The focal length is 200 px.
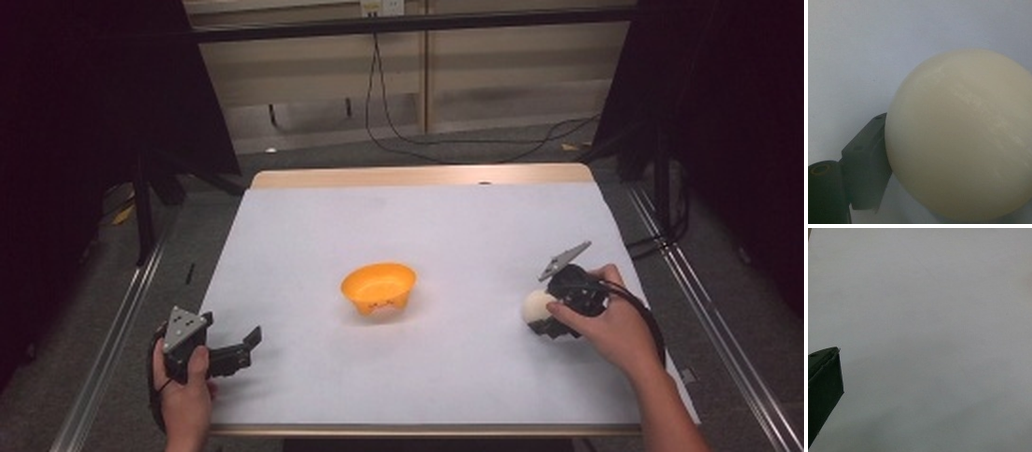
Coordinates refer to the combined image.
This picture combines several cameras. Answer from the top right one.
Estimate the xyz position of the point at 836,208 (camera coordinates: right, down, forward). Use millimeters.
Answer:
(-20, 24, 53)

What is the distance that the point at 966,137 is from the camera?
6.2 centimetres

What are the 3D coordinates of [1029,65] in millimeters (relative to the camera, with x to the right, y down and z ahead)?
(61, -26, 106)

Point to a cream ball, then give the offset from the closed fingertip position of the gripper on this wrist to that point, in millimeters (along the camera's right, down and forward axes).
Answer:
(971, 133), offset (-8, 0, -48)

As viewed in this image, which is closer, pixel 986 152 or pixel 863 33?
pixel 986 152

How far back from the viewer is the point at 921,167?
0.067 meters

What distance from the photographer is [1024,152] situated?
2.38 inches

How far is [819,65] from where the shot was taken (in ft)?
0.409

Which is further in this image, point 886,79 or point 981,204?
point 886,79

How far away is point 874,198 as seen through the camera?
0.242ft

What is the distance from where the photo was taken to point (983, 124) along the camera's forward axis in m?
0.061

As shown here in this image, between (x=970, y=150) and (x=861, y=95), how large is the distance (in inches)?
3.04

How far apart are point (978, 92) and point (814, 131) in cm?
9.6

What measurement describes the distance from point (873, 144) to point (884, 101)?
1.79 inches

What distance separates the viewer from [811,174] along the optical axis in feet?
0.218

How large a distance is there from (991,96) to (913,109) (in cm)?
2.5

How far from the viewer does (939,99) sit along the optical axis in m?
0.064
